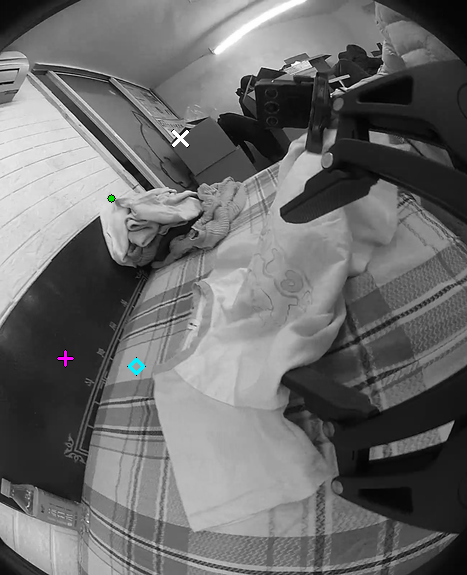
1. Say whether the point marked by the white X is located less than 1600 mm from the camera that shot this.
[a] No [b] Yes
[b]
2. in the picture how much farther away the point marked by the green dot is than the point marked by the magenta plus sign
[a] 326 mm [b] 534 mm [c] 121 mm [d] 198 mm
[a]
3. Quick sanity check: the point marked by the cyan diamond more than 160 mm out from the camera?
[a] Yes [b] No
[a]
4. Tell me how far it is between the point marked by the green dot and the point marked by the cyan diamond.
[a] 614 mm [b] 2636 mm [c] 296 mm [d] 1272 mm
[a]
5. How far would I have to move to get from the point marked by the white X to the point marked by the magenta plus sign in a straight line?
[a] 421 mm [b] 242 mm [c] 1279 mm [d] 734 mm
[c]
